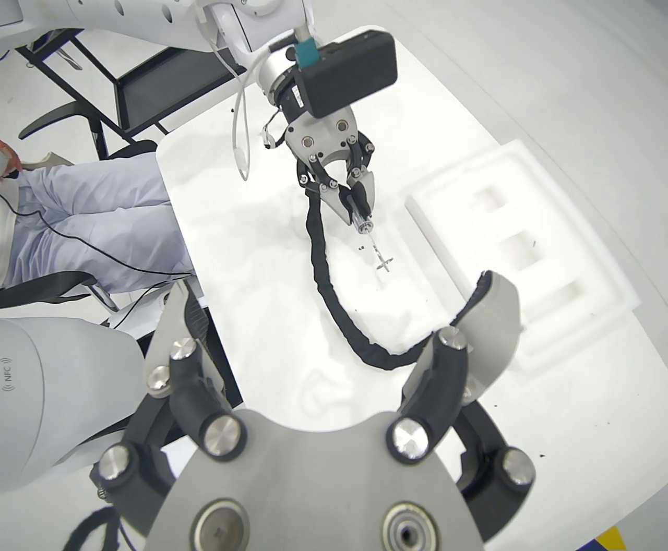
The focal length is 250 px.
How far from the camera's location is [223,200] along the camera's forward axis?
1.636ft

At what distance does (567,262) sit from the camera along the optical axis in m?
0.345

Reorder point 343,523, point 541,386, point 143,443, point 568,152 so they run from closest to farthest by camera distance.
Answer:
point 343,523 → point 143,443 → point 541,386 → point 568,152

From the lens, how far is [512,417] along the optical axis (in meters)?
0.340

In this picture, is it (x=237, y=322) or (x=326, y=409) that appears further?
(x=237, y=322)

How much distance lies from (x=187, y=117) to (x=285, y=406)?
5.568 feet

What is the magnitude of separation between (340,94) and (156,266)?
664 millimetres

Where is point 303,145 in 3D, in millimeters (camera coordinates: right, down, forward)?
(-23, -126, 257)

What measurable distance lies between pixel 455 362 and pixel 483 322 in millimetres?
16

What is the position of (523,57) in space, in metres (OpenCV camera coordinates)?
(1.089, -1.148, 1.219)

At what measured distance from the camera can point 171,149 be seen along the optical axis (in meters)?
0.550

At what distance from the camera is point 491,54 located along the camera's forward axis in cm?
125.5

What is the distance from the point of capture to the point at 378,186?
45.5 centimetres

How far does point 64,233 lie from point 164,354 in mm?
773

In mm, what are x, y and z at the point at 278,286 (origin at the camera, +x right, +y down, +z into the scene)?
(-83, 35, 442)

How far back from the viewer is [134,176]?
0.637 m

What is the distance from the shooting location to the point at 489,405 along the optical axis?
0.349 meters

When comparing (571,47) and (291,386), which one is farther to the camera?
(571,47)

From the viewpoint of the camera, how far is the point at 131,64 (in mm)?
1751

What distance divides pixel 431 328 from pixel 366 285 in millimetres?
122

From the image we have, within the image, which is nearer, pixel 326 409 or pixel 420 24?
pixel 326 409

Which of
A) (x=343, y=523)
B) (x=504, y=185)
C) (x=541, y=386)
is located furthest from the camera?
(x=504, y=185)

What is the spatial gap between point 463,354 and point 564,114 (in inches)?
67.58
